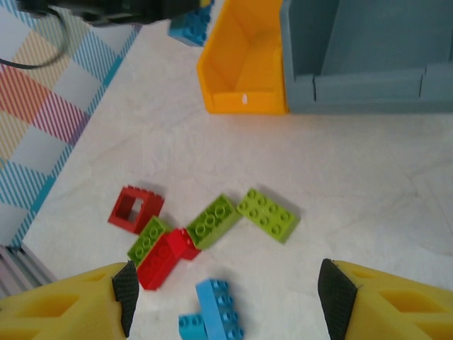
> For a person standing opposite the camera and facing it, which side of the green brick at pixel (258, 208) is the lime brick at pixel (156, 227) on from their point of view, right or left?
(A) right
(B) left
A
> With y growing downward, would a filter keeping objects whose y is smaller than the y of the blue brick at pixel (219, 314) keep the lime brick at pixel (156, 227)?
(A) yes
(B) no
A
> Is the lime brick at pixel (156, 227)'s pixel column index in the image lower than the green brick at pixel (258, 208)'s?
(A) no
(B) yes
B
